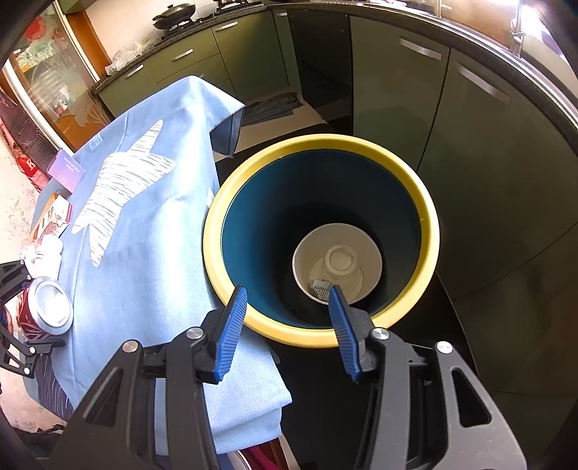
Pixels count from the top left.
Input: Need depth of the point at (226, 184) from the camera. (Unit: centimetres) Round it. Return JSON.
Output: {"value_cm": 24}
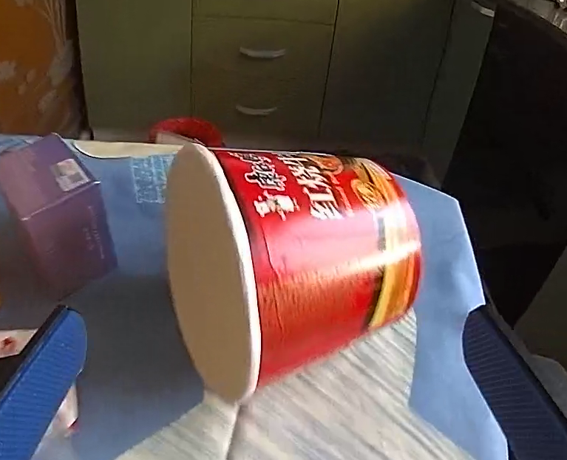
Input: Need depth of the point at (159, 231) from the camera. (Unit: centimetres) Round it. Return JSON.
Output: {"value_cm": 33}
